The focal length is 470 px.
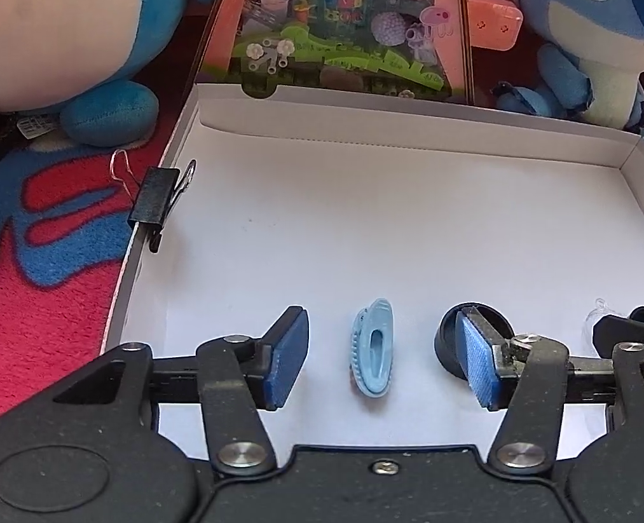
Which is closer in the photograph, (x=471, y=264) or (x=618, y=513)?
(x=618, y=513)

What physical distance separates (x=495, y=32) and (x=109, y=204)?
0.25 m

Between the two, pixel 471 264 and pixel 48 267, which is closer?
pixel 48 267

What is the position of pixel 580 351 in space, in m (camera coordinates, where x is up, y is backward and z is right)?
(-0.046, -0.201, 0.121)

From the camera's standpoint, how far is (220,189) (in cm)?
23.9

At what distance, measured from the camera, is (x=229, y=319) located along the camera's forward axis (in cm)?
19.6

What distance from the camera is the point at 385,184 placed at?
0.26 m

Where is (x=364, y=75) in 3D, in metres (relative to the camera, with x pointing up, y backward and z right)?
(0.108, -0.262, 0.023)

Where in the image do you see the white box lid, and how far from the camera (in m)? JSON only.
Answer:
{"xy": [630, 208], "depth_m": 0.265}

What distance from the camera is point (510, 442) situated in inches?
2.51

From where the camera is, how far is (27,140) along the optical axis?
0.817 ft

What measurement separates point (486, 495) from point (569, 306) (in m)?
0.19

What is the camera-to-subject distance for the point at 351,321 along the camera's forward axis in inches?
7.95

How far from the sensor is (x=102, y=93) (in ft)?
0.78

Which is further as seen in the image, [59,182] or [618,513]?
[59,182]

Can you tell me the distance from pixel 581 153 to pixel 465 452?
0.28 meters

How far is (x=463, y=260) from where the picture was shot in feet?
0.75

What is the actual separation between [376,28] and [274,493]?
0.821 feet
